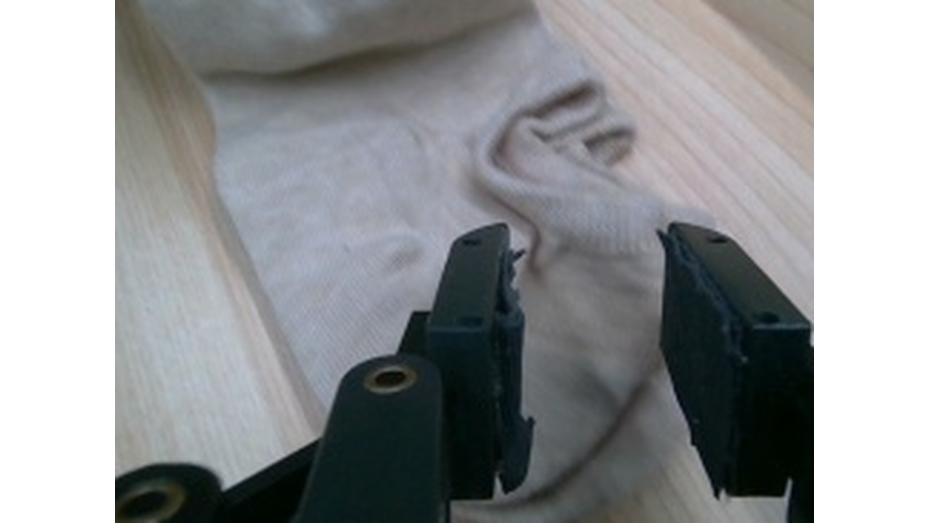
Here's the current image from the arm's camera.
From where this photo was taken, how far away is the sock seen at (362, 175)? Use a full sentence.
The sock seen at (362, 175) sits 5.2 in from the camera.
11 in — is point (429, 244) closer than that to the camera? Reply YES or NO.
YES
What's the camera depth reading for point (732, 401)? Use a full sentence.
Point (732, 401) sits 2.6 in from the camera.
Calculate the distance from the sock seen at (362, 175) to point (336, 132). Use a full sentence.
A straight line from the sock seen at (362, 175) to point (336, 132) would be 0.6 in long.
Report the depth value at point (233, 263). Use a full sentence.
The distance between the lens and point (233, 263) is 5.5 in.
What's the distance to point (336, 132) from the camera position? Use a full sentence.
From the lens, point (336, 132) is about 5.5 in away.
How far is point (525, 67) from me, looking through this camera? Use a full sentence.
Along the camera's viewing axis, point (525, 67) is 5.4 in out.
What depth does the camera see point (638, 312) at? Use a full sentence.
Along the camera's viewing axis, point (638, 312) is 4.0 in out.
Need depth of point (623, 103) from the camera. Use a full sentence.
Relative to the camera, point (623, 103) sits at a depth of 6.0 in.
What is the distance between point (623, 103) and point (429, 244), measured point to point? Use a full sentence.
The real-world distance between point (623, 103) and point (429, 244) is approximately 2.6 in.
